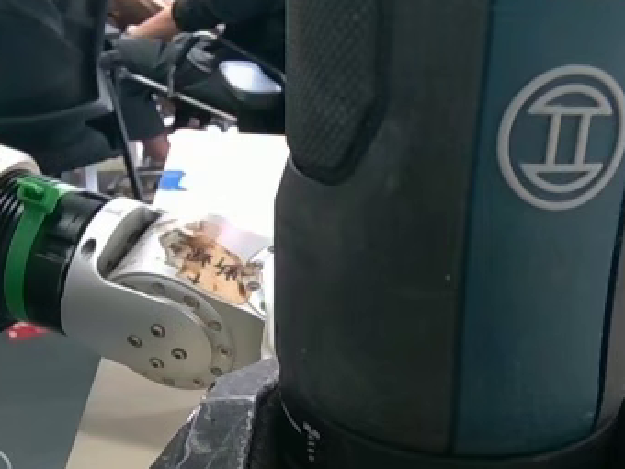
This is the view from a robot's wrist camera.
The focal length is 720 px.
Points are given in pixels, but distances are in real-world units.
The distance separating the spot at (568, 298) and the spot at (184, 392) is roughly 27.7 cm.
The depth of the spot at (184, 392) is 31.9 cm.
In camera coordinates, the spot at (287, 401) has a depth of 7.6 cm.
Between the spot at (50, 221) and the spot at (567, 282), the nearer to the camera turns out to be the spot at (567, 282).
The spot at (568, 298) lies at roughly 6.2 cm from the camera.
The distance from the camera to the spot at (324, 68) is 6.4 cm.
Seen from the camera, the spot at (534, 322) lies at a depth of 6.2 cm.
